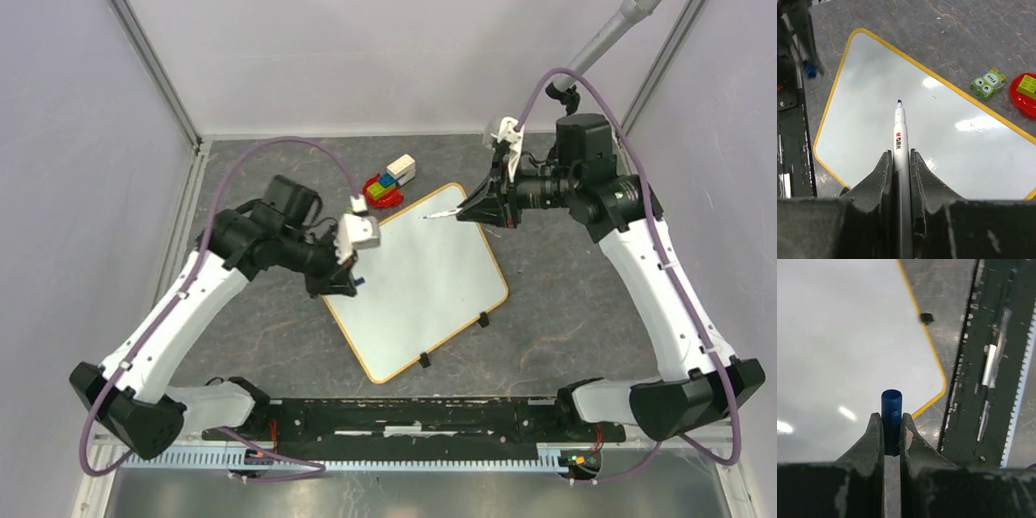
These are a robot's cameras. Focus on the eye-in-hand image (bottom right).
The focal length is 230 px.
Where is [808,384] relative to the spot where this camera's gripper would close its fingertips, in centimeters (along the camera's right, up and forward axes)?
(-7.6, 2.3, 4.9)

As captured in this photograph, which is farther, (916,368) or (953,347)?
(953,347)

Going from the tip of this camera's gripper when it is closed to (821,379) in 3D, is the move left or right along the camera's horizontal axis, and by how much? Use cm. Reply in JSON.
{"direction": "left", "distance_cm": 6.9}

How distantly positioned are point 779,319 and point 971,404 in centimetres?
31.6

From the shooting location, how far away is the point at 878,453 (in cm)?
8.5

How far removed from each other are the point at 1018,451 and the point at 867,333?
344mm

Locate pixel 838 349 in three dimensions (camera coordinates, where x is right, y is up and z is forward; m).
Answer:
(-0.067, 0.038, 0.225)

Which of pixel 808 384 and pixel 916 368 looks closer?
pixel 808 384

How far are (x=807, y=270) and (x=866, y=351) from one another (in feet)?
0.303

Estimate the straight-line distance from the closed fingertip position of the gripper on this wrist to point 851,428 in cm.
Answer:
8.7

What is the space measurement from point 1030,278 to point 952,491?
0.469 meters

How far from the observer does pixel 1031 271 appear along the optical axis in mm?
403

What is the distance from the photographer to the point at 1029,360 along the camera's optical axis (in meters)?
0.415

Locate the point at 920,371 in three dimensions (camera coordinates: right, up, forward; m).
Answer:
(0.019, 0.023, 0.322)

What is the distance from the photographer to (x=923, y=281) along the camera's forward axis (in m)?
0.373

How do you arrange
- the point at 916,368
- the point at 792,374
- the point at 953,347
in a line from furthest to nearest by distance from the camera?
the point at 953,347
the point at 916,368
the point at 792,374

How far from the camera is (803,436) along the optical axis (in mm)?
187

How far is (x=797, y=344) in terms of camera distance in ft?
0.641

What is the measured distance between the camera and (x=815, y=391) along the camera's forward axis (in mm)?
201

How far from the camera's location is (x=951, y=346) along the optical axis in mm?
390

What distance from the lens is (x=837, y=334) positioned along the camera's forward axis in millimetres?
224

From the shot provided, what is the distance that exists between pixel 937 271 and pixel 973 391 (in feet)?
0.673

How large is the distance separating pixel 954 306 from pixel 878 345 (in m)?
0.182

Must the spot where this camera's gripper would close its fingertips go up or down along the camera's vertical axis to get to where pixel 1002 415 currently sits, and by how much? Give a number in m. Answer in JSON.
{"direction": "down", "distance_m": 0.028}

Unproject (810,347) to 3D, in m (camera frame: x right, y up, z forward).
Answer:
(-0.085, 0.037, 0.203)

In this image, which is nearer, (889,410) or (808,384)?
(889,410)

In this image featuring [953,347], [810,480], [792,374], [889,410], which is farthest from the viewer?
[953,347]
